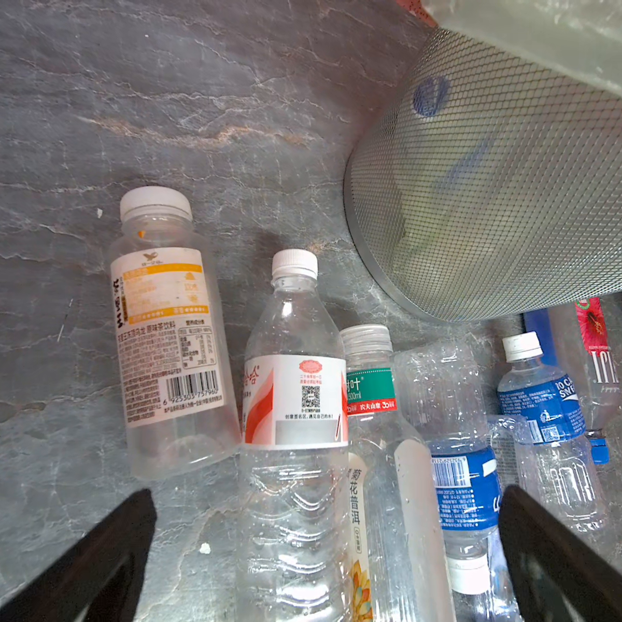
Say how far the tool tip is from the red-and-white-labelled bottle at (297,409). That's about 10.2 cm.
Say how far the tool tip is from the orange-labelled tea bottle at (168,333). Distance is 12.3 cm.
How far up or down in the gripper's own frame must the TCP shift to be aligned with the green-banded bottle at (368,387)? Shift 6.6 cm down.
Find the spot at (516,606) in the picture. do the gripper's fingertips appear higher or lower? The gripper's fingertips are higher in the picture.
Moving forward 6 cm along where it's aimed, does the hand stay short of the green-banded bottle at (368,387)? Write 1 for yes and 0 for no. 1
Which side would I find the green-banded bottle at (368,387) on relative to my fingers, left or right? My answer: right.
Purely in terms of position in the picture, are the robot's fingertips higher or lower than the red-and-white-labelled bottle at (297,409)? The robot's fingertips are lower in the picture.
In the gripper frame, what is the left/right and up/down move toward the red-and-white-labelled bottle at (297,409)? Go 1.6 cm left and 4.8 cm down.
